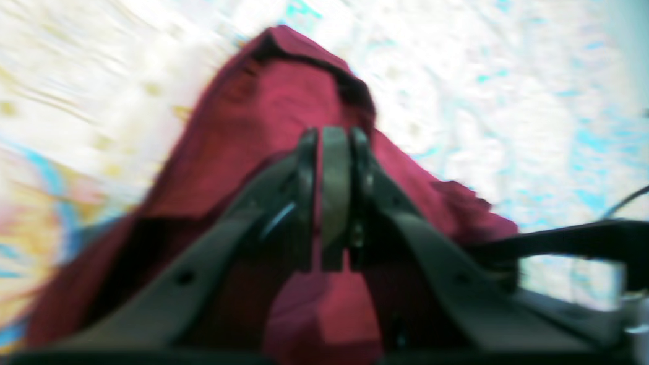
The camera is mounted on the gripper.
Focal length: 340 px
Work out how far the spot at x=421, y=97 is from the camera's viewpoint. -> about 23.0 cm
What's the z-distance of the spot at x=216, y=169 from the camera? -> about 15.4 cm
Of the spot at x=307, y=35 and the spot at x=172, y=62, which sits deeper in the scene? -> the spot at x=307, y=35
Checking: how far is the spot at x=81, y=232 from my camera right now? -> about 13.1 cm
Can you estimate how far the spot at x=81, y=232 is from the spot at x=172, y=62? -> about 8.1 cm
For this image, determine the depth of the spot at x=327, y=199. -> about 9.4 cm
Checking: how far is the spot at x=227, y=130 from my camera right now? -> about 16.0 cm
